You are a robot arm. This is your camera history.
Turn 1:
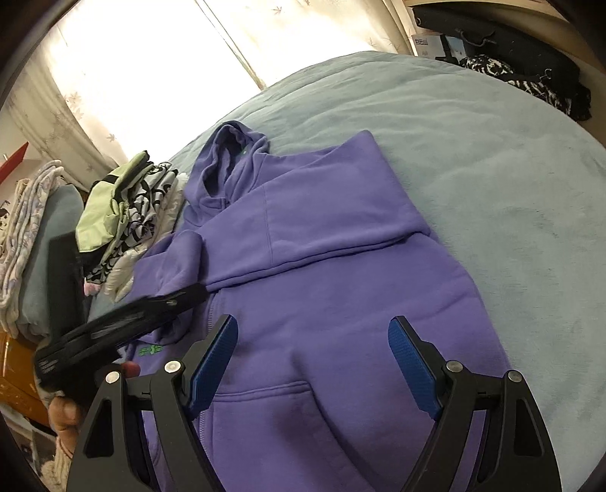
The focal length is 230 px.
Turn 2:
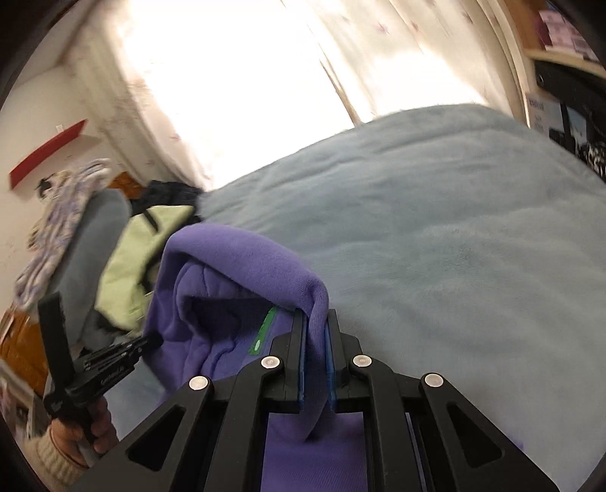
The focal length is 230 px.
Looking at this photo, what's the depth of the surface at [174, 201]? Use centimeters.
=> 137cm
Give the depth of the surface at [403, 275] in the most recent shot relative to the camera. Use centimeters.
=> 34cm
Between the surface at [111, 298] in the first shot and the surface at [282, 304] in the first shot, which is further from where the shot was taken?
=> The surface at [111, 298] in the first shot
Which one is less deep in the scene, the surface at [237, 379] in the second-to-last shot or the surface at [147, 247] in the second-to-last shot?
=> The surface at [237, 379] in the second-to-last shot
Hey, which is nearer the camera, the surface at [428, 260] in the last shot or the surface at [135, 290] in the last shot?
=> The surface at [428, 260] in the last shot
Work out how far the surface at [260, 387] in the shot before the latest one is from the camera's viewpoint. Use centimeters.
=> 24cm
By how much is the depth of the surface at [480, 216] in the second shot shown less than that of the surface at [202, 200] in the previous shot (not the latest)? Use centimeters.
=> 19cm
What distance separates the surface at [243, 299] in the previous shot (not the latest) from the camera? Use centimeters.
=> 33cm
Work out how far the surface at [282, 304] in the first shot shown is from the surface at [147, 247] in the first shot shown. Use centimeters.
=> 49cm
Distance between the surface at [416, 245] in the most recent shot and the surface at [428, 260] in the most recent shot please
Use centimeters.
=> 4cm
